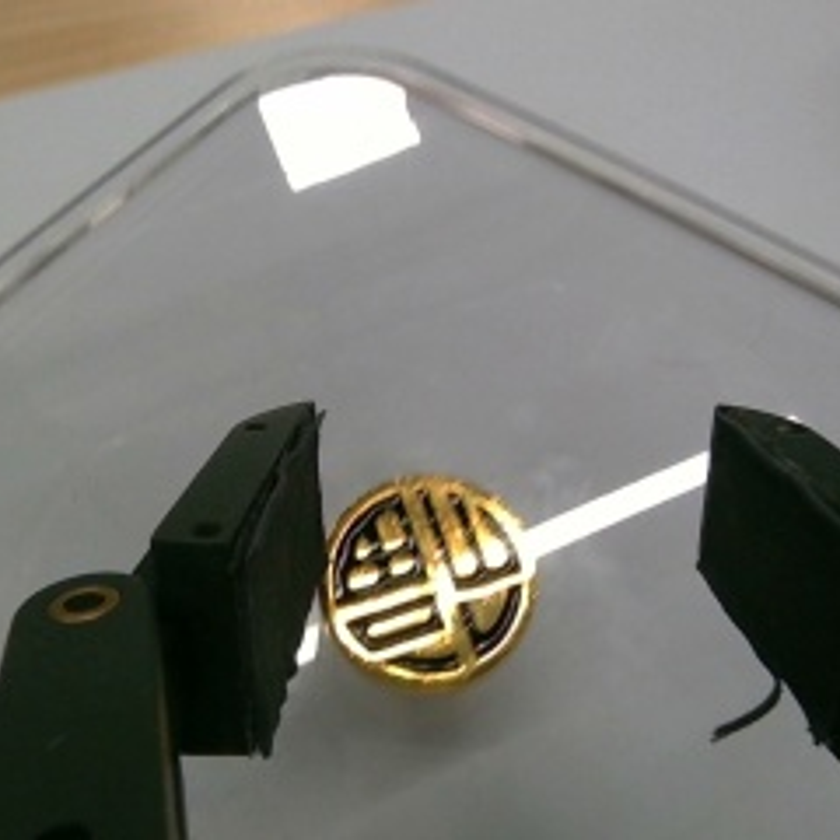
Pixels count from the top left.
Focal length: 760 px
### width of the gold round emblem? [millimetres]
30 millimetres

### The gold round emblem — depth? [millimetres]
110 millimetres

